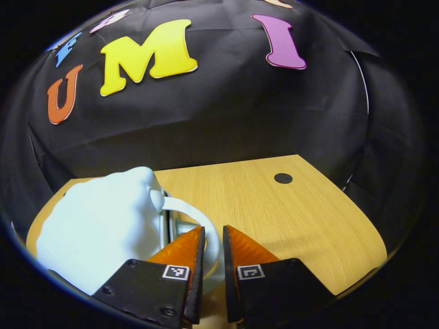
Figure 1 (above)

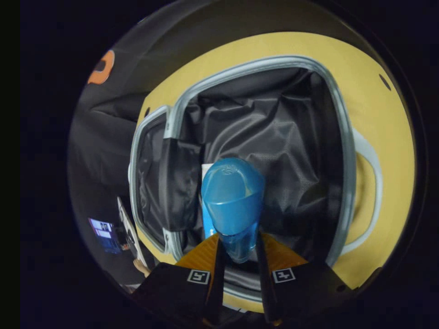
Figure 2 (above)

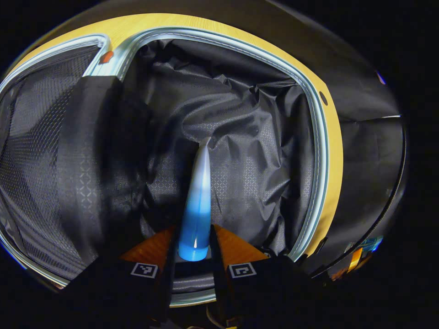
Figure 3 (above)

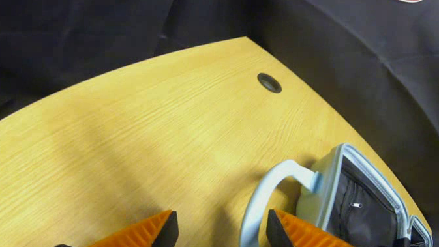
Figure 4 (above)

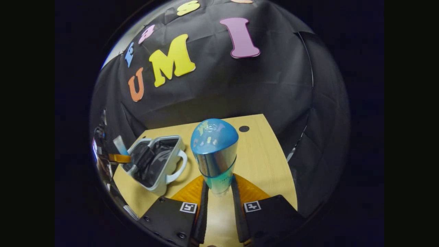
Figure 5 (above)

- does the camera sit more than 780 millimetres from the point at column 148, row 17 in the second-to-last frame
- nope
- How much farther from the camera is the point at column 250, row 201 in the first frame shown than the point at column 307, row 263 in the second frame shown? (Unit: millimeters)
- 247 millimetres
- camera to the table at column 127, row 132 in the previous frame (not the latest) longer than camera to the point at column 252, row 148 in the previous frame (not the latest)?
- nope
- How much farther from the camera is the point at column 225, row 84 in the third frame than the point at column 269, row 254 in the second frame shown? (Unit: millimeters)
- 65 millimetres
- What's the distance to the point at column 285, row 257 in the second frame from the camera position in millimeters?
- 76 millimetres
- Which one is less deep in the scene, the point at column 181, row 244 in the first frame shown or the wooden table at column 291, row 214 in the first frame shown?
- the point at column 181, row 244 in the first frame shown
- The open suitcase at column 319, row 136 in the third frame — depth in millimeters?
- 146 millimetres
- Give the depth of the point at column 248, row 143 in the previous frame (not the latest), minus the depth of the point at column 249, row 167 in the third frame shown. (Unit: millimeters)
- 48 millimetres
